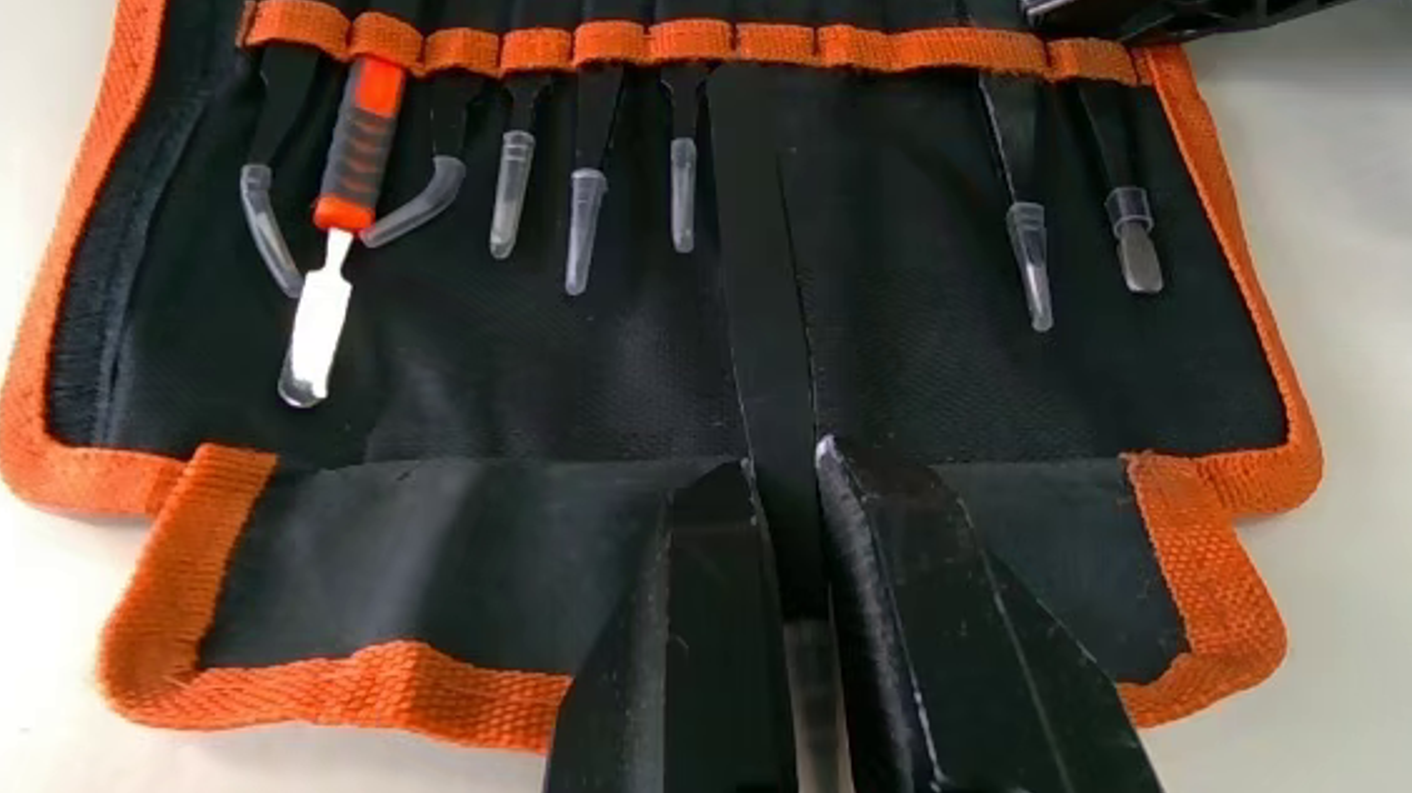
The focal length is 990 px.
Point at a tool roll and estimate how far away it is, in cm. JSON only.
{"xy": [759, 11], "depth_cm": 19.9}
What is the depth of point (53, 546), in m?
0.14
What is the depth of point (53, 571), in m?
0.14
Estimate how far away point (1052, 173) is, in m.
0.19
